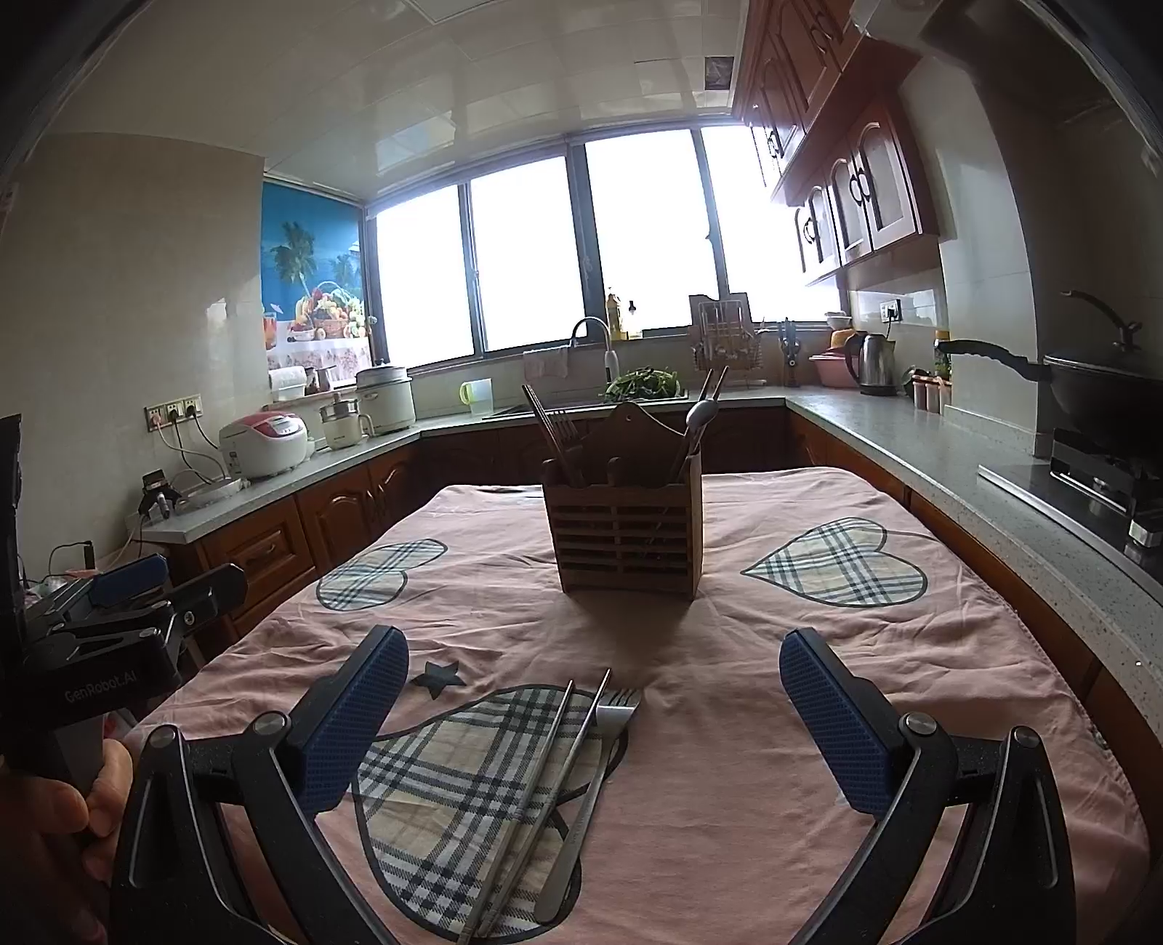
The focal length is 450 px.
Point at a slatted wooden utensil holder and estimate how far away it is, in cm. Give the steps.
Position in the image: (616, 536)
Edges: (555, 553), (702, 525)
Size in pixels = sqrt((702 - 555)^2 + (553 - 525)^2) = 150 px
Physical size ≈ 15.0 cm
Distance from the camera = focal length * physical size / size in pixels = 450 * 15.0 / 150 = 45.0 cm
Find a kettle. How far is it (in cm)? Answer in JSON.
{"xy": [874, 372], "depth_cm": 131.9}
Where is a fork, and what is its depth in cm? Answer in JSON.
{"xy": [611, 717], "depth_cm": 27.4}
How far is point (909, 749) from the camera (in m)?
0.056
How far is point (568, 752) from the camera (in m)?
0.257
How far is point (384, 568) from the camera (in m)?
0.563
